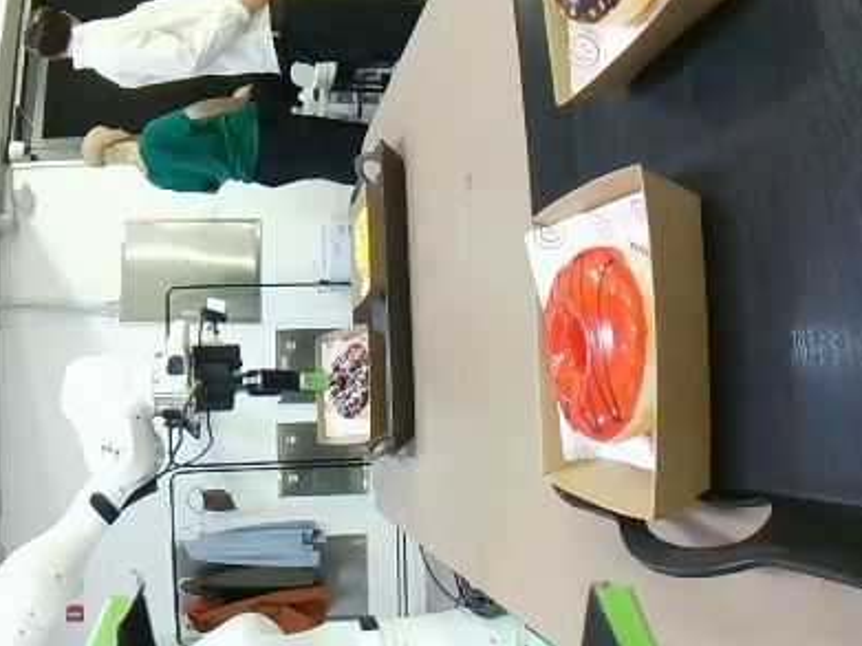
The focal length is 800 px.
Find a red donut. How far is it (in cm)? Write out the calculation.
Location: (600, 342)
Edges: (599, 248), (599, 439)
Size in pixels = 439 - 248 = 191 px
Real size ~ 8.6 cm
Distance from the camera = focal length * real size / size in pixels = 800 * 8.6 / 191 = 36.0 cm
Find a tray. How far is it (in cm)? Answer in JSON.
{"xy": [777, 111], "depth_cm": 25.3}
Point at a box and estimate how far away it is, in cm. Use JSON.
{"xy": [596, 58], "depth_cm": 33.9}
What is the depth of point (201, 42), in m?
2.215
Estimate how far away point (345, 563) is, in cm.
422.7
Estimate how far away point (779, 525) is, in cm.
24.9
